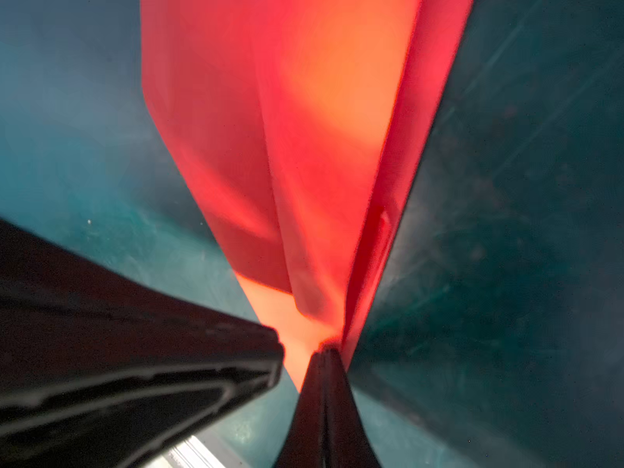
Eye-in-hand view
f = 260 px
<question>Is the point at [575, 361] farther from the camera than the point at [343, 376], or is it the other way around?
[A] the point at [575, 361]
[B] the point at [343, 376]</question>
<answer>B</answer>
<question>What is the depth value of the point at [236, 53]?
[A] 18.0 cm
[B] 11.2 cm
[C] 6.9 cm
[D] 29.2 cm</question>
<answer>C</answer>
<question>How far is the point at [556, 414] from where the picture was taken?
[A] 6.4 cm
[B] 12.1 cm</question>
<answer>A</answer>
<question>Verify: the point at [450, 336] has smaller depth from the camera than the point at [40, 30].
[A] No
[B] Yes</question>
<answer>B</answer>
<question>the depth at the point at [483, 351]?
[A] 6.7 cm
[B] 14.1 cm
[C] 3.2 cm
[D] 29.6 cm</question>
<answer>A</answer>
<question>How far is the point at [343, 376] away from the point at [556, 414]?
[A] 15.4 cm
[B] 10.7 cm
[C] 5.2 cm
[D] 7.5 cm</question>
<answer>C</answer>
